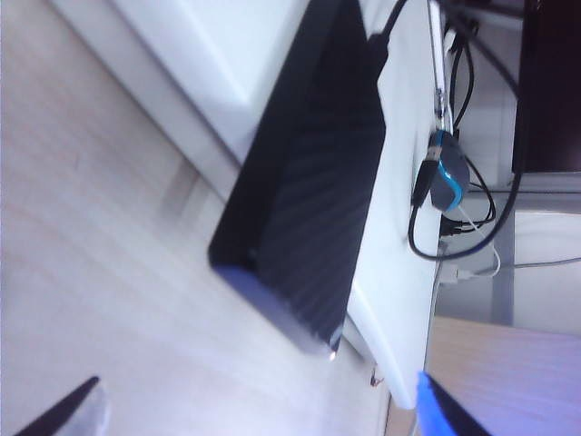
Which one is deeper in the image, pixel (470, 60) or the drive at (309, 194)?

pixel (470, 60)

